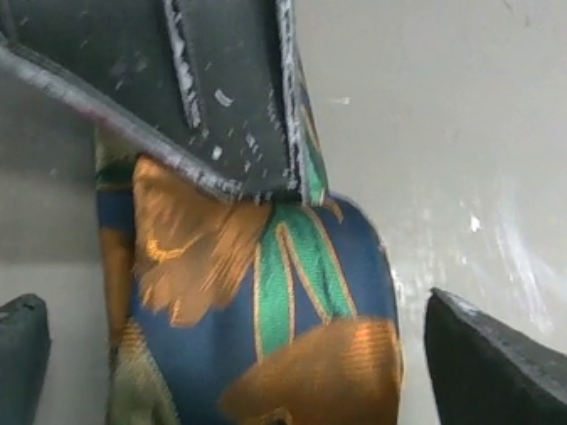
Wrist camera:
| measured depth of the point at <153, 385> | 12.2 cm |
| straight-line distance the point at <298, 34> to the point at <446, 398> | 12.8 cm |
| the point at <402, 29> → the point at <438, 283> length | 8.8 cm |
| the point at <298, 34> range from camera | 21.5 cm |
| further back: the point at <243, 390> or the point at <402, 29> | the point at <402, 29> |
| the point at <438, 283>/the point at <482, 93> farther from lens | the point at <482, 93> |
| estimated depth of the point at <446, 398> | 13.5 cm |
